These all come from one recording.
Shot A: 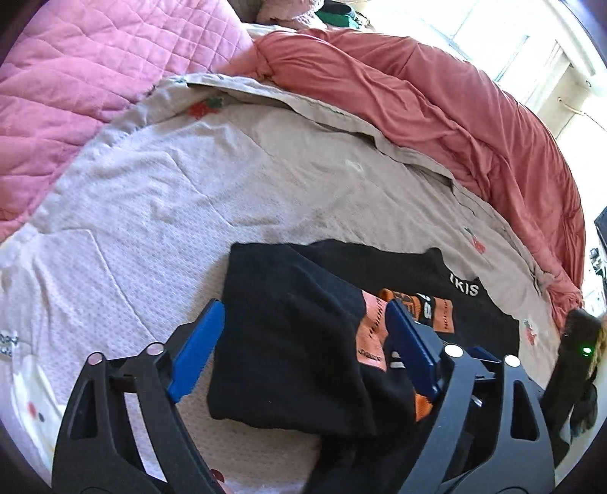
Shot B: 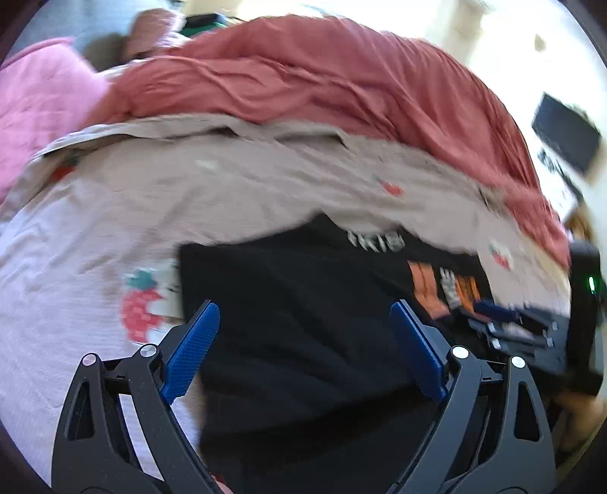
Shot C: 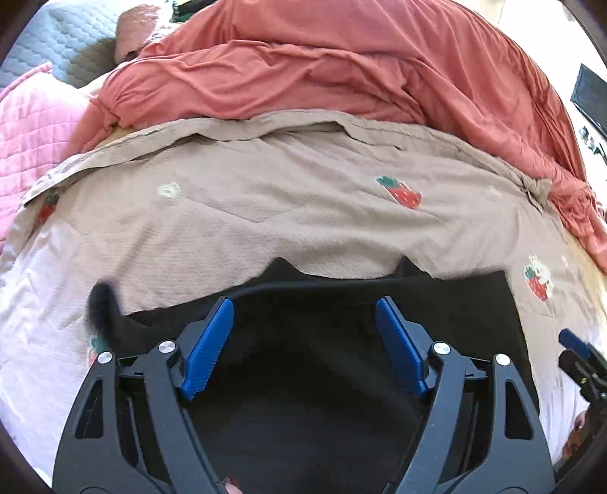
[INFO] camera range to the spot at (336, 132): 35.3cm
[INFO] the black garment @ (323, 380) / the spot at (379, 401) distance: 4.5cm
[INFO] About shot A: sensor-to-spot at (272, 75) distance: 47.2cm
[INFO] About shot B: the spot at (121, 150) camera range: 25.4cm
